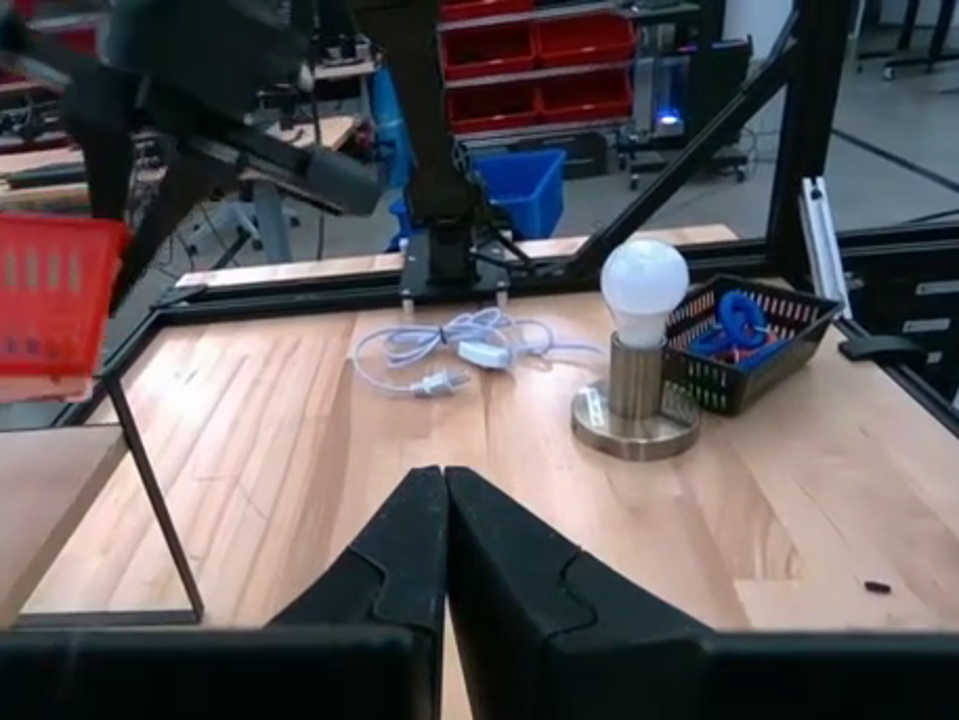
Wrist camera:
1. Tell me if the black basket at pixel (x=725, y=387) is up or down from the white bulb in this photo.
down
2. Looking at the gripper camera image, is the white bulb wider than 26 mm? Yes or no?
Yes.
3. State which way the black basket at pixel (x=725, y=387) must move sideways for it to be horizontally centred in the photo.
left
